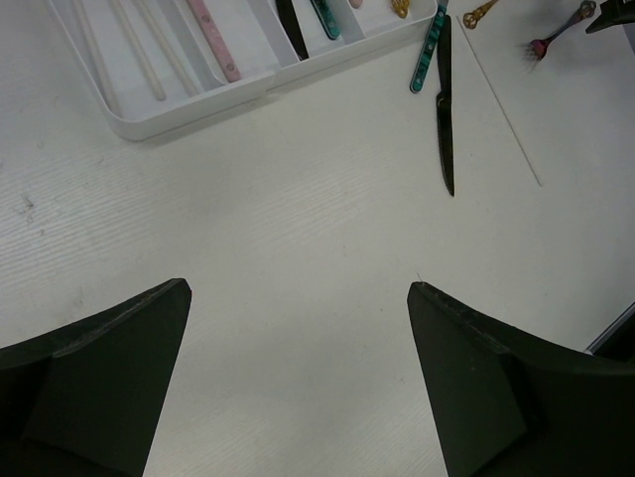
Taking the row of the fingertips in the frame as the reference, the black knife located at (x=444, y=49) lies above it.
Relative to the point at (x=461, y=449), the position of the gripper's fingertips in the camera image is higher.
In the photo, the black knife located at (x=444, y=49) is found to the right of the gripper.
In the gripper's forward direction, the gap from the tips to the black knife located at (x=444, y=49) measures 38 cm.
